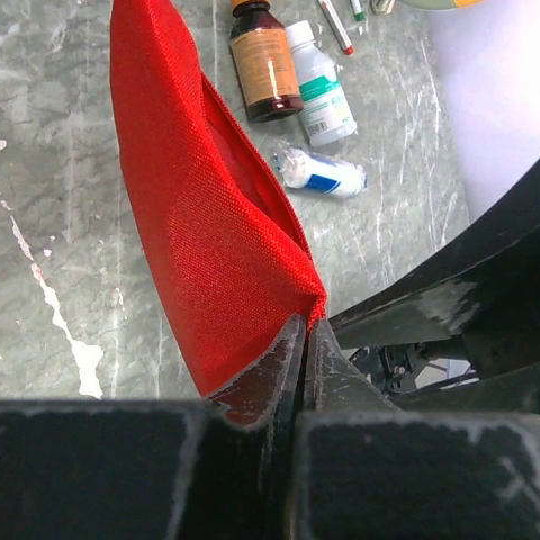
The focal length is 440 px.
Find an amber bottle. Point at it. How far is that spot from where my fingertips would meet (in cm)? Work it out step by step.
Where the fingertips would meet: pixel (333, 328), depth ≈ 14.9 cm
Amber bottle: pixel (259, 44), depth ≈ 32.5 cm
Ahead = object depth - fingertip depth = 32.5 - 14.9 = 17.6 cm
Right of the fingertips ≈ -5.3 cm
Down from the fingertips ≈ -18.8 cm
Total distance = √(ahead² + right² + down²) = √(17.6² + (-5.3)² + (-18.8)²) = 26.3 cm
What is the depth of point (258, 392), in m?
0.08
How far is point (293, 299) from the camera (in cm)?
15.2
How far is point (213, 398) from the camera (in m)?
0.08
